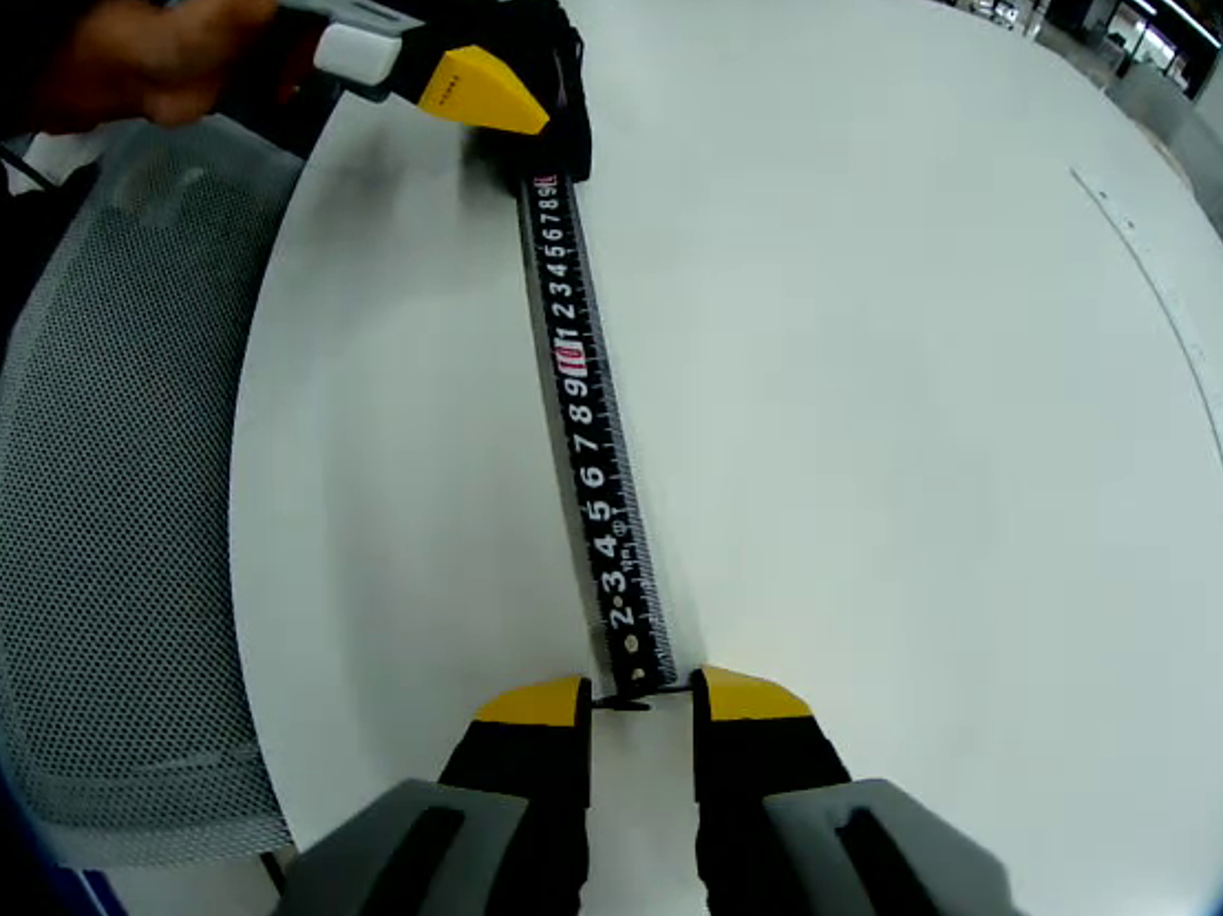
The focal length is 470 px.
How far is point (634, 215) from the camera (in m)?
0.177
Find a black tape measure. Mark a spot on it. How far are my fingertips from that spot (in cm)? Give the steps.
Where the fingertips would meet: at (662, 668), depth: about 12.5 cm
Black tape measure: at (608, 522), depth: about 13.5 cm
Forward = object depth - fingertip depth = 13.5 - 12.5 = 1.0 cm
Right of the fingertips: about -1.6 cm
Down from the fingertips: about -4.2 cm
Distance = sqrt(forward^2 + right^2 + down^2) = sqrt(1.0^2 + (-1.6)^2 + (-4.2)^2) = 4.6 cm
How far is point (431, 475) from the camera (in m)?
0.148
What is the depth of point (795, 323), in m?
0.158
